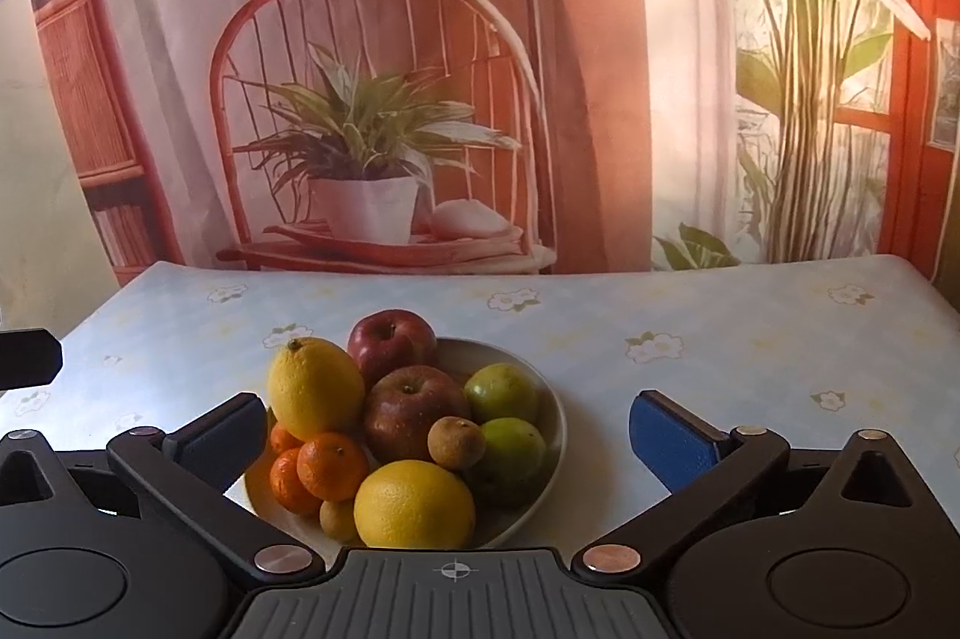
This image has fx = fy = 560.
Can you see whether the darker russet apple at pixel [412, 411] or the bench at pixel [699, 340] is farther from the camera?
The bench.
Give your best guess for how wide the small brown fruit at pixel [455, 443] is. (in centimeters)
2.9 cm.
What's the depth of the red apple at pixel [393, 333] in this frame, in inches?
14.0 in.
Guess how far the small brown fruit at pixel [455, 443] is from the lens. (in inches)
10.2 in.
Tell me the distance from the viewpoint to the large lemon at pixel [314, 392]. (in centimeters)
28.3 cm.
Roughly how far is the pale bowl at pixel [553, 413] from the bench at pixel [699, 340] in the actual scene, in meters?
0.150 m.
